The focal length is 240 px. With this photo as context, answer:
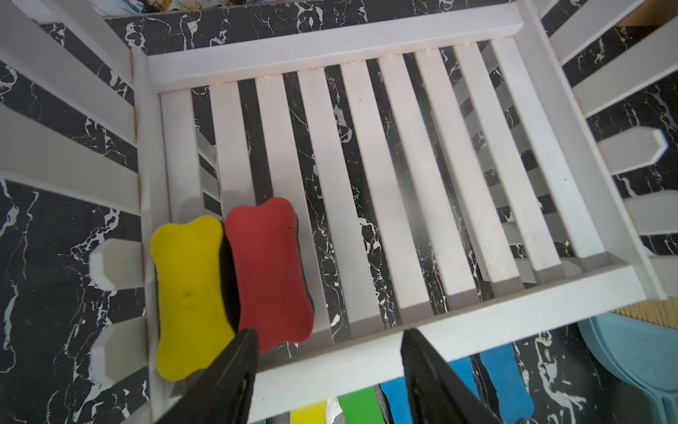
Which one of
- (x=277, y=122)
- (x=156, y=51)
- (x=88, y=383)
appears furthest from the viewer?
(x=156, y=51)

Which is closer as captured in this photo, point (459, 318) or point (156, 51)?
point (459, 318)

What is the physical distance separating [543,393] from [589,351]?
7.4cm

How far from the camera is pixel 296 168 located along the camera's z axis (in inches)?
5.96

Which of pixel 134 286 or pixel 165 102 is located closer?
pixel 134 286

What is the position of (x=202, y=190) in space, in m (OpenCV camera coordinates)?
(-0.082, -0.010, 0.150)

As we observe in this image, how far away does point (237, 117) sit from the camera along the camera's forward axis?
0.156 metres

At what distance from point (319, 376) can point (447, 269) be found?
9.3 centimetres

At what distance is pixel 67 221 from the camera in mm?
266

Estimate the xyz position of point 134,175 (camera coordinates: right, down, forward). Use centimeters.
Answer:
(-10.9, -1.6, 13.1)

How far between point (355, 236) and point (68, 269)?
0.322 metres

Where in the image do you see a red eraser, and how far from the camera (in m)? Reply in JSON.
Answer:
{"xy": [269, 271], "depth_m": 0.121}

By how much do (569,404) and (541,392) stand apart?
0.105 ft

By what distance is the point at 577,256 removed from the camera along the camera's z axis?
0.153 m

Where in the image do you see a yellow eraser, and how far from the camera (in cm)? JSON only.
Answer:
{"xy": [189, 293], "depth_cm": 11.7}

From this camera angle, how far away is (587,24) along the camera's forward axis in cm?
15.1

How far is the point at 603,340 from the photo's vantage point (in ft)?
0.834

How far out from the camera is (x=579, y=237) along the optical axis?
0.509ft

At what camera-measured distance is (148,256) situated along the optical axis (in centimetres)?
12.4
